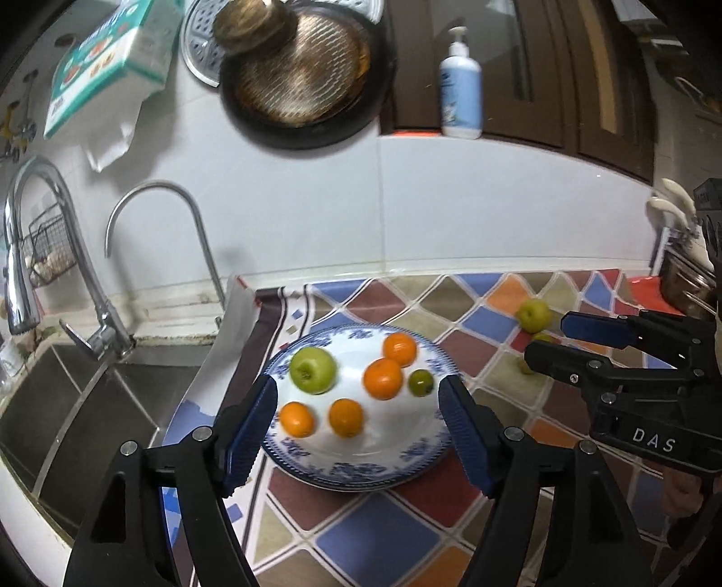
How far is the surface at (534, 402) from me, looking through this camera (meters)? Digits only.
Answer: 0.240
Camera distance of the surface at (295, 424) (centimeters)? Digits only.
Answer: 22.6
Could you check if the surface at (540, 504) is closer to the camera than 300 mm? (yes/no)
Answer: Yes.
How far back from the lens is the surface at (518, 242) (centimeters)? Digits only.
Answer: 39.8
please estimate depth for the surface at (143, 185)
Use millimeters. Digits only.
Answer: 205
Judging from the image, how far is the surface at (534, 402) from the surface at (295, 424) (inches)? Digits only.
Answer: 9.6
